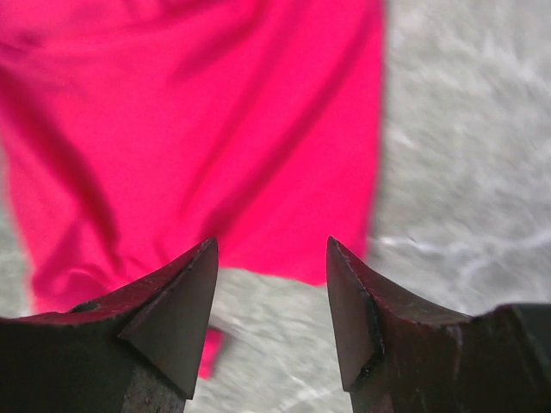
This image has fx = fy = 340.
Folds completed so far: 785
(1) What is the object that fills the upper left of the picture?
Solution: It is a piece of fabric with soft folds in it.
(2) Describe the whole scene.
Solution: A bright pinkish-red cloth lies on a grey surface with pale, marble-like veins. Two dark gripper fingers reach in from the bottom of the picture, on either side of the cloth's lower edge.
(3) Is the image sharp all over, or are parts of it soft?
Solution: Much of the image is soft and slightly blurred, while the gripper's edges look sharper.
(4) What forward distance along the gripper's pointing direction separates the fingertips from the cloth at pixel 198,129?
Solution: 11.1 centimeters
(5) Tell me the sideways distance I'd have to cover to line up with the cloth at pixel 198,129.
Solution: 5.4 centimeters left
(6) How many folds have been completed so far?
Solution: 785 folds
